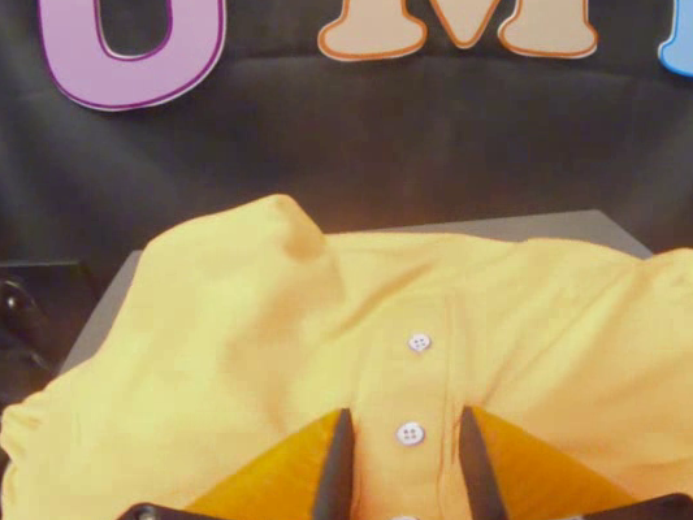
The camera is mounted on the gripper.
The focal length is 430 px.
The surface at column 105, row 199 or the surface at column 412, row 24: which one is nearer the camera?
The surface at column 412, row 24
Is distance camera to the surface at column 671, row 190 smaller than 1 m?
Yes
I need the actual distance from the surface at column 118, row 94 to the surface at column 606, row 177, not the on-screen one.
0.666 m
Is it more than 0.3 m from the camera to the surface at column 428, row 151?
Yes
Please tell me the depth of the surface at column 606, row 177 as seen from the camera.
0.520 m
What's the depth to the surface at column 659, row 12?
0.352 m
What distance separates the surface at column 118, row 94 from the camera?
0.426 m
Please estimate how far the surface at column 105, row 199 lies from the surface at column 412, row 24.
0.454 m
